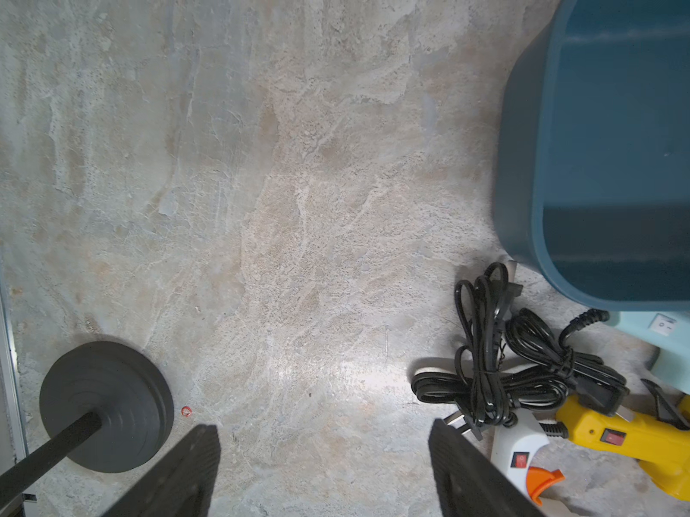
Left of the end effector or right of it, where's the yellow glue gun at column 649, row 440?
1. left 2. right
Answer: 2. right
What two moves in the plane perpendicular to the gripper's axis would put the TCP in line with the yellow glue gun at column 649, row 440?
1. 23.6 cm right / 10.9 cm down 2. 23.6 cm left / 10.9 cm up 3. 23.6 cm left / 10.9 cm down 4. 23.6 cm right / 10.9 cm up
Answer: 1. 23.6 cm right / 10.9 cm down
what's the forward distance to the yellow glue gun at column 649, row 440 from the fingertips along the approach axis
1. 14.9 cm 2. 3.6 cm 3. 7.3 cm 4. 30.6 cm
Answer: 3. 7.3 cm
